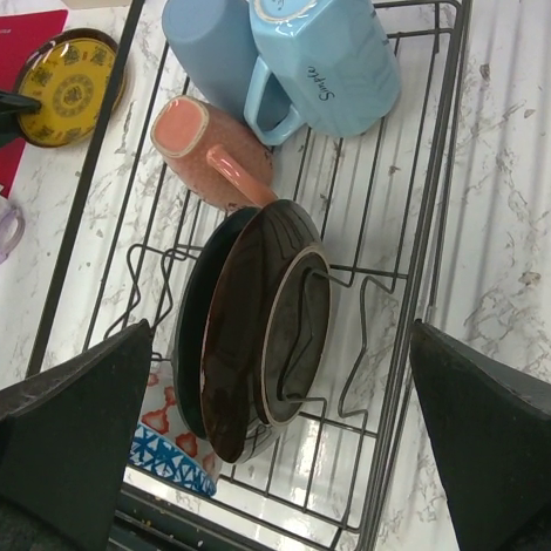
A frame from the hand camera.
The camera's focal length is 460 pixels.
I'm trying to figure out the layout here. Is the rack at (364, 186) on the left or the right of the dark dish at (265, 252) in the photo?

right

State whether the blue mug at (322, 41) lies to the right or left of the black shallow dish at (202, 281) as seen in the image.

right

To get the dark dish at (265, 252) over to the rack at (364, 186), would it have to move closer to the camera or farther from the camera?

farther

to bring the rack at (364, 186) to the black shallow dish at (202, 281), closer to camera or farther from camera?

closer

